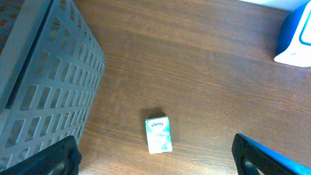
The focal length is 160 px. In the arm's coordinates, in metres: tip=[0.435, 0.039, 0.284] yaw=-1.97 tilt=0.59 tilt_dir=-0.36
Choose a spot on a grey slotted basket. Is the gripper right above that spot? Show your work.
Grey slotted basket: at (44, 83)
Going straight down, the gripper lands at: (157, 118)
Offset right in the image ≈ -0.129 m
Offset up in the image ≈ 0.048 m
Image right, in the arm's axes = (cos(yaw), sin(yaw)) = (cos(-1.97), sin(-1.97)) = (-0.389, -0.921)
Image up, in the arm's axes = (-sin(yaw), cos(yaw)) = (0.921, -0.389)
Move = offset right * image right + offset up * image up = -0.129 * (-0.389, -0.921) + 0.048 * (0.921, -0.389) = (0.094, 0.100) m
New position = tip + move = (0.435, 0.039) + (0.094, 0.100) = (0.529, 0.139) m
Distance to move = sqrt(0.094^2 + 0.100^2) = 0.137 m
Lined up (within 0.02 m)? 0.137 >= 0.02, so no
